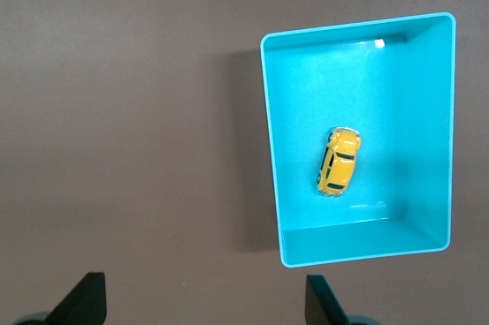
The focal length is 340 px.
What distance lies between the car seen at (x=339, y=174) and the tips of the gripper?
approximately 0.406 m
